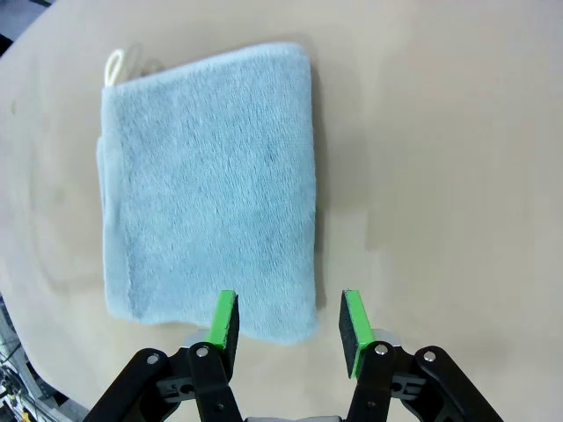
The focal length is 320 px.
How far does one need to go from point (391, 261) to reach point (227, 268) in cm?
10.7

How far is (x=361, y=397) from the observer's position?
79 mm

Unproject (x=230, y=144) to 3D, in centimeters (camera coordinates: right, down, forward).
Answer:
(-3.3, -4.5, 19.5)

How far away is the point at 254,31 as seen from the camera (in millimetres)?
180

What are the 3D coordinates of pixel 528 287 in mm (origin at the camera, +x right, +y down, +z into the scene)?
(159, 46, 159)

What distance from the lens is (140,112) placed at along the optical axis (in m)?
0.21

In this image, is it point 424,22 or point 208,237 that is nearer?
point 424,22

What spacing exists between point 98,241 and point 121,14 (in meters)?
0.21

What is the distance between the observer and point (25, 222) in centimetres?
33.6

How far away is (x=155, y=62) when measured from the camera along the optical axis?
21.0cm

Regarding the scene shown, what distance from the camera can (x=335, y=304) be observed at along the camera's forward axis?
208 millimetres

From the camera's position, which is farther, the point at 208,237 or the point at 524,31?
the point at 208,237

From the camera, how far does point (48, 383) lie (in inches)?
19.18

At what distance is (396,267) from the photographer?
7.39 inches

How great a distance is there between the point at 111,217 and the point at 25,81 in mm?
252

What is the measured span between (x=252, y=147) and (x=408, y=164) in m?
0.09

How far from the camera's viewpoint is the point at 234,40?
0.610 feet

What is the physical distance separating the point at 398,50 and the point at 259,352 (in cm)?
23.7

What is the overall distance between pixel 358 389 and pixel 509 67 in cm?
18.2

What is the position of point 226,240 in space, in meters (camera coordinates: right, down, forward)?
(-0.038, 0.016, 0.210)
